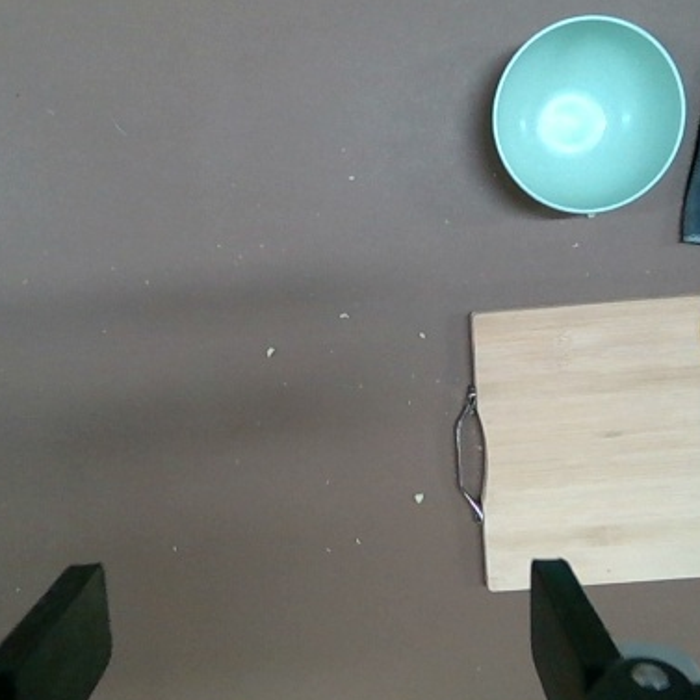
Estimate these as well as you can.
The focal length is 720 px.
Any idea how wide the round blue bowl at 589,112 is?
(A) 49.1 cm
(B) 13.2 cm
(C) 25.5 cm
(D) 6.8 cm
B
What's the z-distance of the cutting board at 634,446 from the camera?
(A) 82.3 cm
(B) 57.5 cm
B
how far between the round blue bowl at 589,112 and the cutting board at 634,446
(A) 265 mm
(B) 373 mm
A
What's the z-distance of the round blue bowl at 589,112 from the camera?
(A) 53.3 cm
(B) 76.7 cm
A
